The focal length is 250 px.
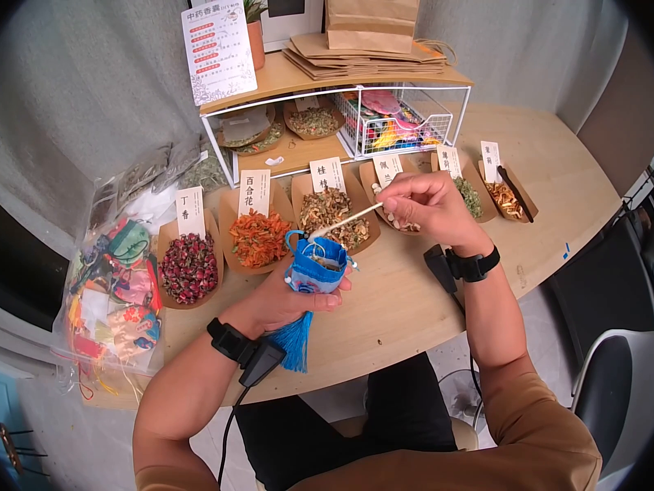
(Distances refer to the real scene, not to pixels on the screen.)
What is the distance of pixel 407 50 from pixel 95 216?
72.8 cm

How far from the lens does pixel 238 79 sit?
11.71 inches

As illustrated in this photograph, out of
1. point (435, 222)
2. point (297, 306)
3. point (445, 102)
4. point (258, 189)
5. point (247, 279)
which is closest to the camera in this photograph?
point (435, 222)

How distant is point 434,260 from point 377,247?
10.2cm

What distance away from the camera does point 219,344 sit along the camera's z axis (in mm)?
263

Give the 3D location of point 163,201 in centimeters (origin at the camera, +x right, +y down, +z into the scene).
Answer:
(-33.5, -9.0, 43.0)

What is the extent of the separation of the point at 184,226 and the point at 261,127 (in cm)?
22.8

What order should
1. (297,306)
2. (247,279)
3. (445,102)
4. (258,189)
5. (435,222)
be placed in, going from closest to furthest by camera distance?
1. (435,222)
2. (297,306)
3. (247,279)
4. (258,189)
5. (445,102)

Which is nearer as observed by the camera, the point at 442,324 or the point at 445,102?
the point at 442,324

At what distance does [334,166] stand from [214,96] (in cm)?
24.1

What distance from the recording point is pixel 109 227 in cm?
40.6

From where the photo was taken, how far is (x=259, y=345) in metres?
0.29

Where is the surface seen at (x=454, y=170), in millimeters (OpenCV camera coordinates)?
(271, -157, 465)

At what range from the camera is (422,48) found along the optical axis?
0.36 m

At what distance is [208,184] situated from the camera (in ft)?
1.46

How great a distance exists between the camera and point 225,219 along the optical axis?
0.39 meters

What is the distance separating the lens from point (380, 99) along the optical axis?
1.607ft

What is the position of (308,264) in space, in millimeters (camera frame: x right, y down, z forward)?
(-20, 20, 268)

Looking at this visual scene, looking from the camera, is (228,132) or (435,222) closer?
(435,222)

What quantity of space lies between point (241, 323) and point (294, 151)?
341mm

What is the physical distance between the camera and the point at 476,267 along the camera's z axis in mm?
273

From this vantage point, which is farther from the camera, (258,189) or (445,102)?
(445,102)

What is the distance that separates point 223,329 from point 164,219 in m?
0.29
